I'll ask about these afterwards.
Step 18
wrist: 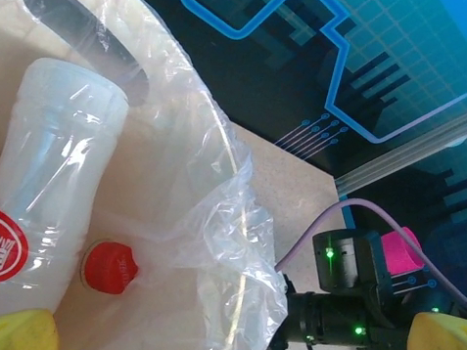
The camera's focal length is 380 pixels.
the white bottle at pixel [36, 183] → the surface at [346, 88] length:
26.6 inches.
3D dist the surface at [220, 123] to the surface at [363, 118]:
27.6 inches.
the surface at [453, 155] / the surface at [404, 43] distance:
13.2 inches.
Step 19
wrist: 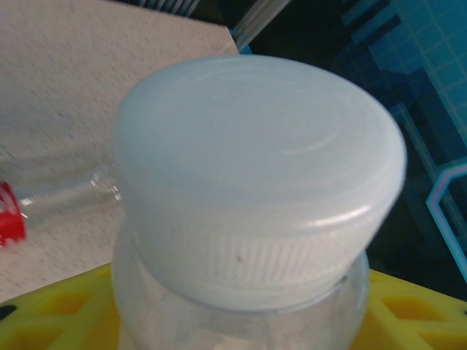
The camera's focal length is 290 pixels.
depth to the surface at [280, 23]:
26.4 inches.
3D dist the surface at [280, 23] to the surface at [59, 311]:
29.0 inches.
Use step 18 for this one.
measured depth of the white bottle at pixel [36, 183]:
7.2 inches.
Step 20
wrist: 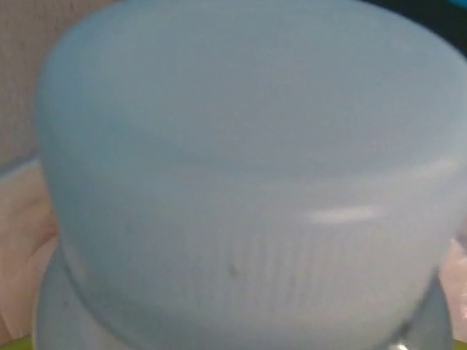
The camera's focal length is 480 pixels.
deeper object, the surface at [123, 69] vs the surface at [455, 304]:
The surface at [455, 304].
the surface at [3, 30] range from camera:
19.4 inches.
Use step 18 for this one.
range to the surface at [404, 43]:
26.7 inches.
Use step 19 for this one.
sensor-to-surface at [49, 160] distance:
13.4 inches.
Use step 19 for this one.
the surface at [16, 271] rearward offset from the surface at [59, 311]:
8.6 inches.
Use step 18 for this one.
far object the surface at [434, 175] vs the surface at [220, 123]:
The surface at [434, 175].
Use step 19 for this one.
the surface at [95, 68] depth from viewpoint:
16.7 inches.
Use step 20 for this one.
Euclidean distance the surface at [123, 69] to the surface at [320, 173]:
1.1 inches.
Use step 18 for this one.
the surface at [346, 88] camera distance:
29.7 inches.
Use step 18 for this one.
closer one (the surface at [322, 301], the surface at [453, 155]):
The surface at [322, 301].
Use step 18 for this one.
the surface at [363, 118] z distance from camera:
33.0 inches.
